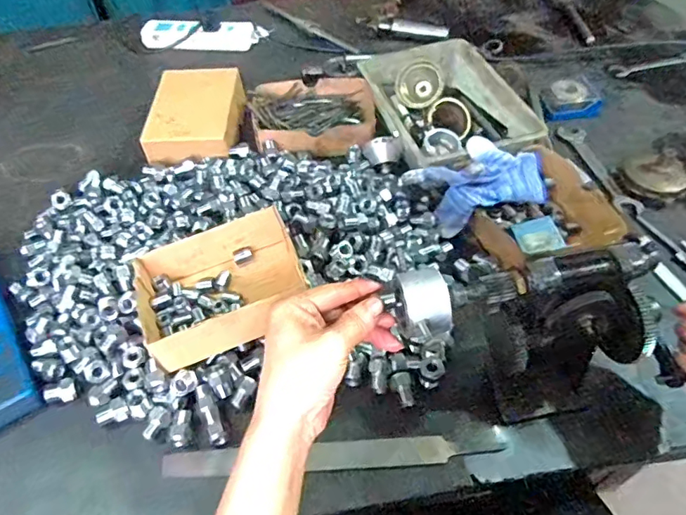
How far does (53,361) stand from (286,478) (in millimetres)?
320

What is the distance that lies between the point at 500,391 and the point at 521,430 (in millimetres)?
38

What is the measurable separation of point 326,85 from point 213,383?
50.0 cm

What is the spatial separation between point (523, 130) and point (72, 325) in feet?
1.978

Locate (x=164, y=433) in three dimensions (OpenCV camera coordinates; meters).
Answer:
(-0.165, 0.162, 0.464)

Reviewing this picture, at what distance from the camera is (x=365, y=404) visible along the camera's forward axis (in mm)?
501

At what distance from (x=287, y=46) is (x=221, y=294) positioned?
591mm

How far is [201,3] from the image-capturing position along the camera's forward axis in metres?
2.006

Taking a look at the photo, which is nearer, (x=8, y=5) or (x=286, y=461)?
(x=286, y=461)

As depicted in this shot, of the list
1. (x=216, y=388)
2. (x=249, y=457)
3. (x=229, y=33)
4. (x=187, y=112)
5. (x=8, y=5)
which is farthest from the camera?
(x=8, y=5)

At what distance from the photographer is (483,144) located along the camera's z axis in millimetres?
605

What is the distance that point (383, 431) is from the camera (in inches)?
19.52

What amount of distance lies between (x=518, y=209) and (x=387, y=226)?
0.542ft

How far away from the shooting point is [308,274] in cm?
56.0

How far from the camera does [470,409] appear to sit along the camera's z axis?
1.648 ft

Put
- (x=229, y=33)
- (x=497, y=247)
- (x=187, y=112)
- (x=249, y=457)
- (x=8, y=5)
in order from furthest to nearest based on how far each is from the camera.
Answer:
(x=8, y=5), (x=229, y=33), (x=187, y=112), (x=497, y=247), (x=249, y=457)

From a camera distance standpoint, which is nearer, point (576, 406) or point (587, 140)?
point (576, 406)

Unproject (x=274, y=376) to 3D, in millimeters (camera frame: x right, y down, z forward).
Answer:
(-44, 75, 322)

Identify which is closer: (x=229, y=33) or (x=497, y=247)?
(x=497, y=247)

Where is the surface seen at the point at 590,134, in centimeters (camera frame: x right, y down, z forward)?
(35.4, -17.7, 77.0)

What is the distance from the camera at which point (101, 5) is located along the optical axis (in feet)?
6.489

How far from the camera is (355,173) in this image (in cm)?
68.7

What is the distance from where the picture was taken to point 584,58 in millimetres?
871
